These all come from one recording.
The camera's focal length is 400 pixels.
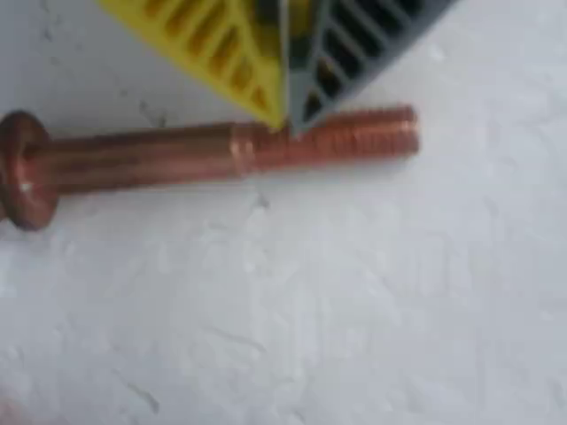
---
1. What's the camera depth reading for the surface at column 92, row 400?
14.5 centimeters
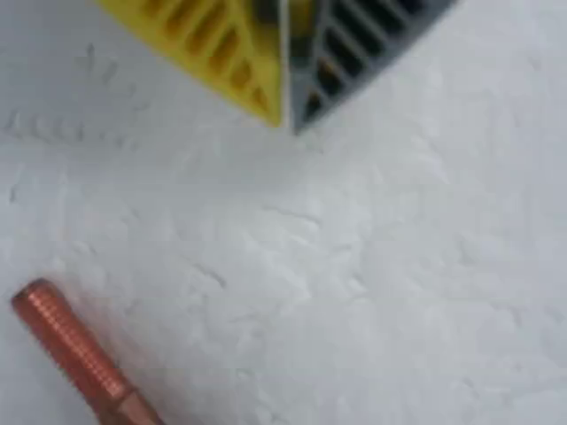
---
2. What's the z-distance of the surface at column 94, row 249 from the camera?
14.2 centimeters
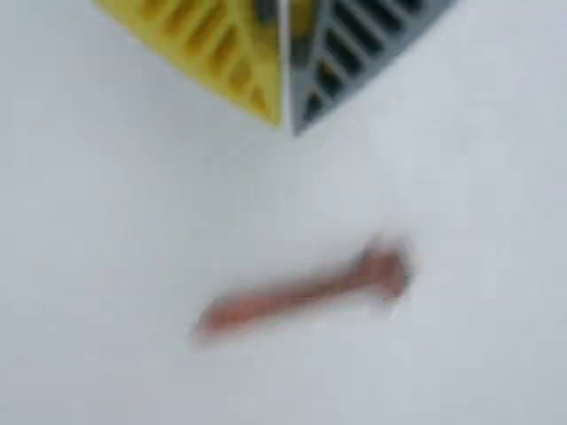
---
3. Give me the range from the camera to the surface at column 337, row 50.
9.1 centimeters
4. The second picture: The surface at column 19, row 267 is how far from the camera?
14.0 centimeters
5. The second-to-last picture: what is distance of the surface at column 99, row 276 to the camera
14.1 centimeters
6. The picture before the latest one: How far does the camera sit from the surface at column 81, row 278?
14.0 centimeters
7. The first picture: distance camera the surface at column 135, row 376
14.7 centimeters
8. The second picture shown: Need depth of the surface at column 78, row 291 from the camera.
14.0 centimeters
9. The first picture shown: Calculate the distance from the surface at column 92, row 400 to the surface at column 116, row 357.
1.7 centimeters
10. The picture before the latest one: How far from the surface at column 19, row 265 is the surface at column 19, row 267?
0.1 centimeters
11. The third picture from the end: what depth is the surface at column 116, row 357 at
14.8 centimeters
